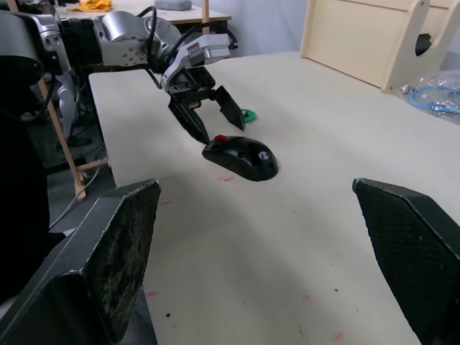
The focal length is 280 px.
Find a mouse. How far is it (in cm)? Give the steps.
Pixel: (241, 154)
Edges: (212, 140), (277, 172)
Apparent span = √((277 - 212)² + (172 - 140)²) = 72 px
Actual span ≈ 9.8 cm
Distance from the camera = focal length × actual span / apparent span = 280 × 9.8 / 72 = 38.1 cm
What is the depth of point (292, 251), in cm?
27.1
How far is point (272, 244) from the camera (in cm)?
27.7
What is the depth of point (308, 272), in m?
0.252
